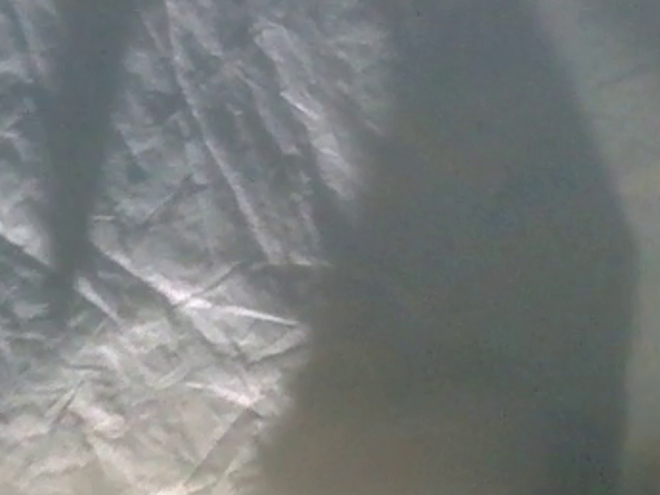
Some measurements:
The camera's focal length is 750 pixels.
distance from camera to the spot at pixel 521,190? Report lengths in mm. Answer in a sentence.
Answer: The spot at pixel 521,190 lies at roughly 91mm from the camera.
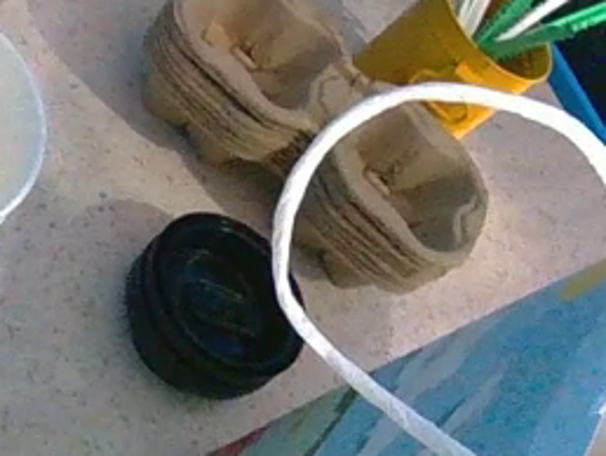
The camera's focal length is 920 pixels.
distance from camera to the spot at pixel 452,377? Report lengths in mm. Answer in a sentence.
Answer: The spot at pixel 452,377 lies at roughly 263mm from the camera.
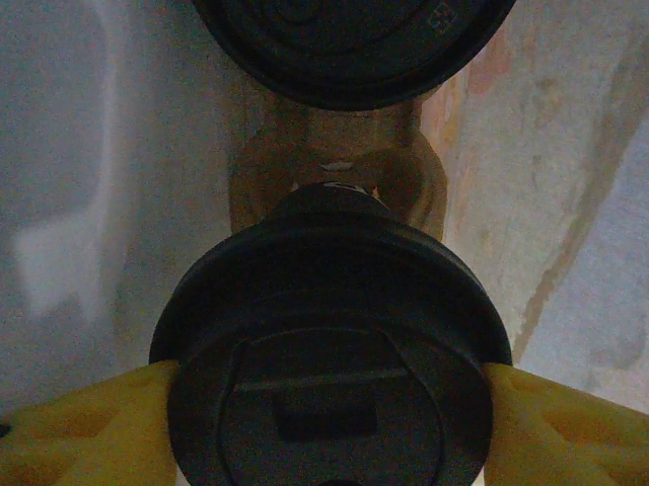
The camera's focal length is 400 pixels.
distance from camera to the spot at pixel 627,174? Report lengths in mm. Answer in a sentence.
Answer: The spot at pixel 627,174 lies at roughly 97mm from the camera.
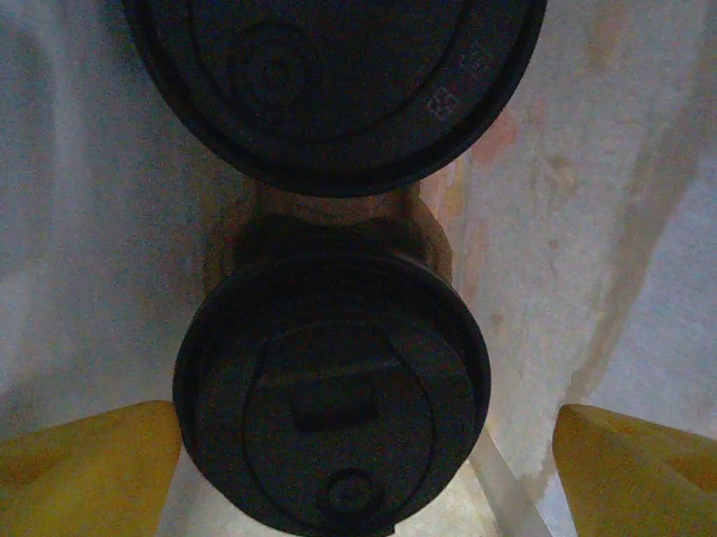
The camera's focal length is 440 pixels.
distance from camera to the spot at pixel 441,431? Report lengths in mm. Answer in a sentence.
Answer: The spot at pixel 441,431 lies at roughly 107mm from the camera.
